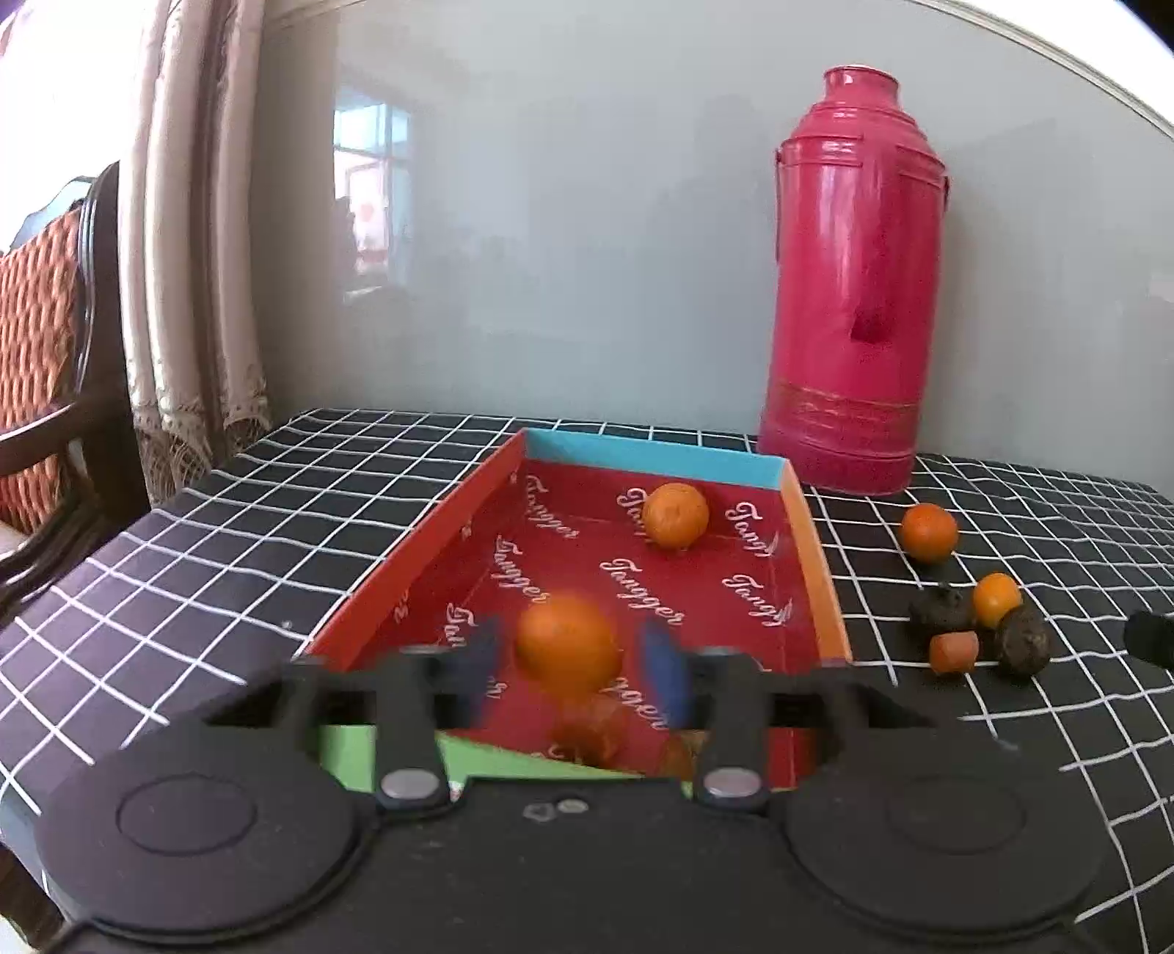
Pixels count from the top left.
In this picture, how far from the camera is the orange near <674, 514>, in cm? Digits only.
30.7
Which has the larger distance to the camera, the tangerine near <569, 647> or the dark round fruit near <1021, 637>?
dark round fruit
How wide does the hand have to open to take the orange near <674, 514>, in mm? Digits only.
38
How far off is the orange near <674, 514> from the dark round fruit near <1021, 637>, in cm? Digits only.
20.9
